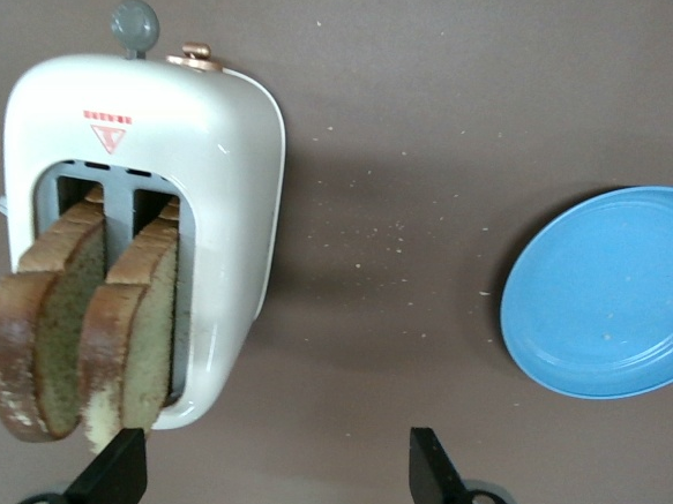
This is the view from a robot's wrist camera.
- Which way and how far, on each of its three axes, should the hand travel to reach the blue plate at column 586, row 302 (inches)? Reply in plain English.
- 10.2 inches to the right, 0.4 inches up and 9.2 inches forward, gripper frame.
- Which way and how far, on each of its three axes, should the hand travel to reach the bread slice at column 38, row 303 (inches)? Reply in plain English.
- 4.1 inches to the left, 1.8 inches up and 1.1 inches forward, gripper frame.
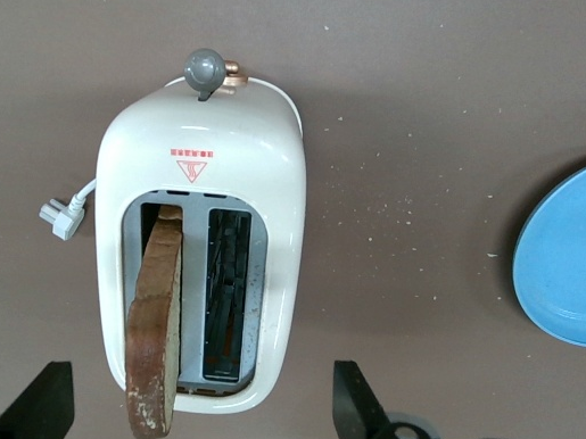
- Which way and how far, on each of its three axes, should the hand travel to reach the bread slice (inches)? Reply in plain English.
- 1.1 inches to the left, 0.1 inches up and 2.1 inches forward, gripper frame.
